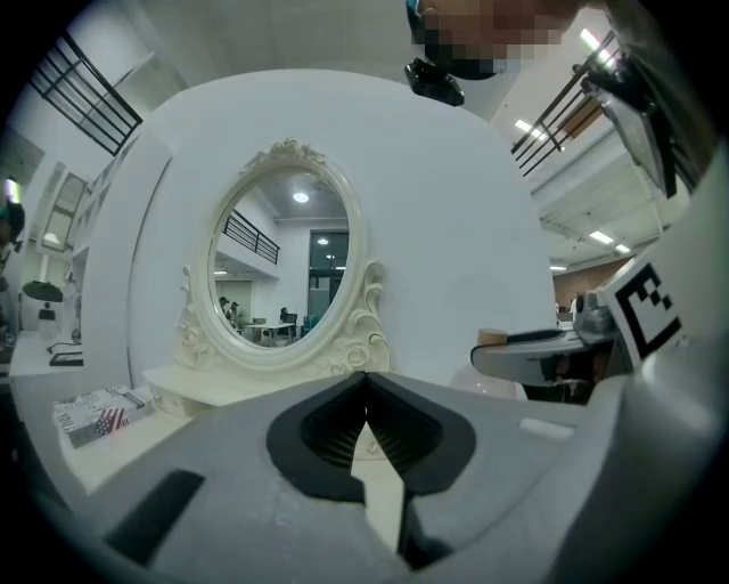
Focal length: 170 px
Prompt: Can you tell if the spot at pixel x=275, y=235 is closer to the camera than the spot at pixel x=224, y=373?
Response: no

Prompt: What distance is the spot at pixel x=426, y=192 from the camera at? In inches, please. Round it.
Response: roughly 20 inches

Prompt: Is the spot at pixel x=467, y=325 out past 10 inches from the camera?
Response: yes

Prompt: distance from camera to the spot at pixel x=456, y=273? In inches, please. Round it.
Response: roughly 19 inches

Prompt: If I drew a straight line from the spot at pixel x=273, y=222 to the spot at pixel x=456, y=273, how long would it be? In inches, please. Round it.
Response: roughly 23 inches

